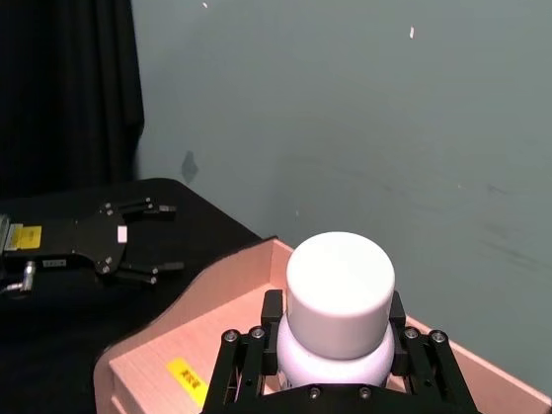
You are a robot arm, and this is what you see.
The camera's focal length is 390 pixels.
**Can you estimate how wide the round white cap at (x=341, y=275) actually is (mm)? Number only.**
31

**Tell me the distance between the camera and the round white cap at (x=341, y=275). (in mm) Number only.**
122

